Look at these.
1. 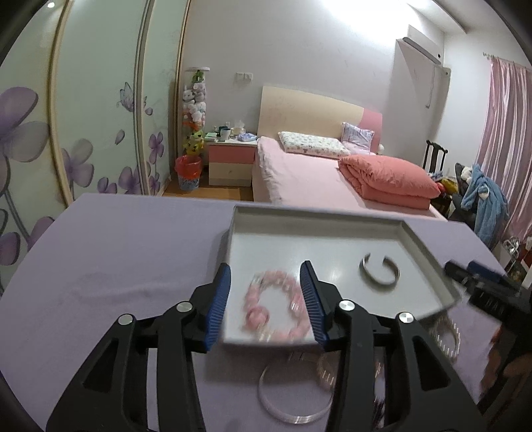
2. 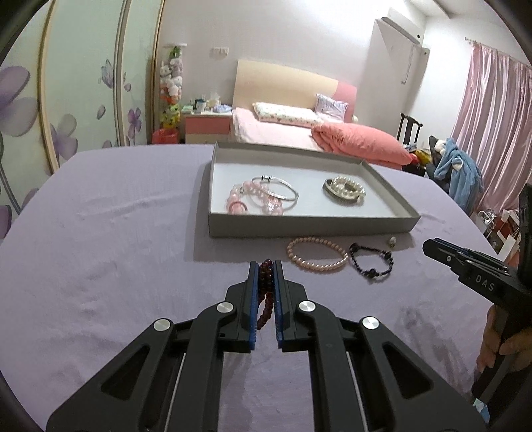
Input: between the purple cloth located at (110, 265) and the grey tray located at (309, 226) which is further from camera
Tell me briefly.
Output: I think the grey tray.
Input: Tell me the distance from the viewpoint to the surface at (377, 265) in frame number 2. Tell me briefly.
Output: 0.2 m from the camera.
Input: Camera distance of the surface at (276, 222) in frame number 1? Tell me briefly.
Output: Estimated at 0.3 m.
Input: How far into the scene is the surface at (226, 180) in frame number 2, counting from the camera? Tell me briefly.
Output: 0.3 m.
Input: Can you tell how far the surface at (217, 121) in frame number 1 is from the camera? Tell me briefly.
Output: It's roughly 1.9 m from the lens.
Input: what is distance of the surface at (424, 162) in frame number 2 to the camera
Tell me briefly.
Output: It's about 1.8 m away.
